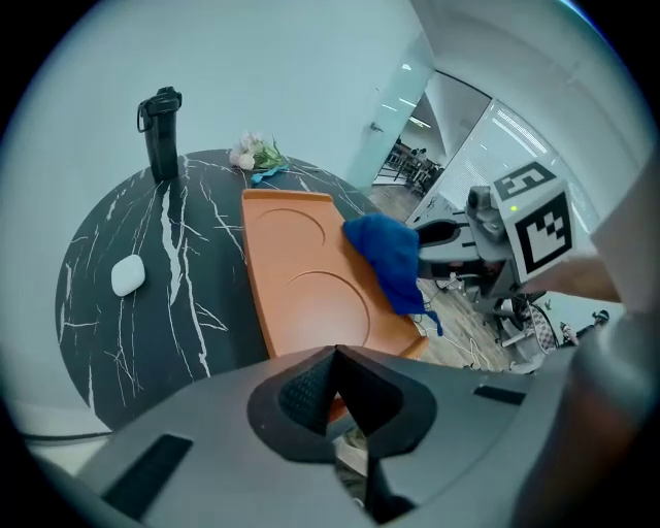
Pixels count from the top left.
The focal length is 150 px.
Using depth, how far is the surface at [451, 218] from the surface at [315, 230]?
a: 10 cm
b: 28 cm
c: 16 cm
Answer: c
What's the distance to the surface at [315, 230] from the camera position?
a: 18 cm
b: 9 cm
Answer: a
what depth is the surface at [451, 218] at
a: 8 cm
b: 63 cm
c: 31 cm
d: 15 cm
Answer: d
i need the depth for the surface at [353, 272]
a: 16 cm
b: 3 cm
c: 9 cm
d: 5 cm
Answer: a
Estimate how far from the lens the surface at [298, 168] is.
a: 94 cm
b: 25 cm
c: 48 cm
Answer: c
